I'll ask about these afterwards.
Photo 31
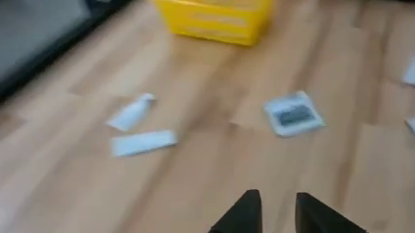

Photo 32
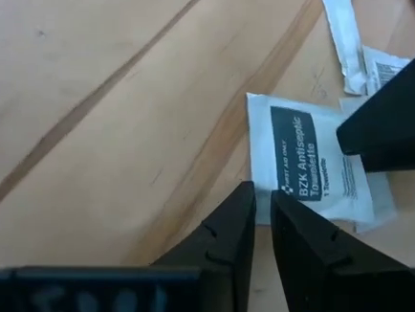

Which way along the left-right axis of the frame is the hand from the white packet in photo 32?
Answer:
left
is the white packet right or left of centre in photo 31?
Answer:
right
